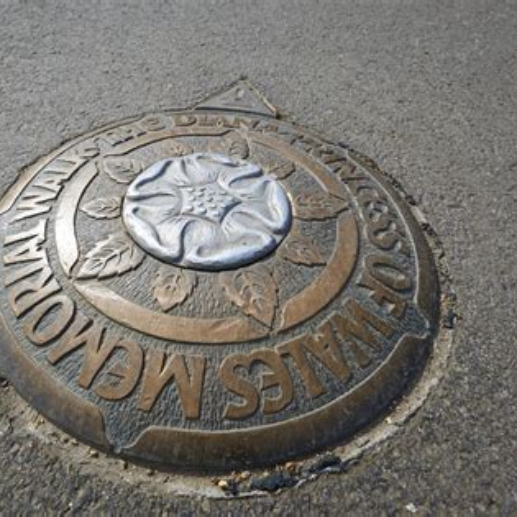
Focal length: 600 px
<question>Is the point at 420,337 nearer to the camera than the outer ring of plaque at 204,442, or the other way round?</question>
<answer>outer ring of plaque at 204,442</answer>
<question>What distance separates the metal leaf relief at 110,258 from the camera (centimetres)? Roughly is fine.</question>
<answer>73</answer>
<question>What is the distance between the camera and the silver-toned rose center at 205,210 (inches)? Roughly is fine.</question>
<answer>30</answer>
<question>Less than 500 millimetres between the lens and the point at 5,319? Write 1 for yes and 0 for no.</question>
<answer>0</answer>
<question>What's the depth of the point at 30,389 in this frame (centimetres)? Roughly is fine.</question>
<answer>66</answer>
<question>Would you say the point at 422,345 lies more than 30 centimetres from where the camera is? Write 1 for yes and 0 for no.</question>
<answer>1</answer>
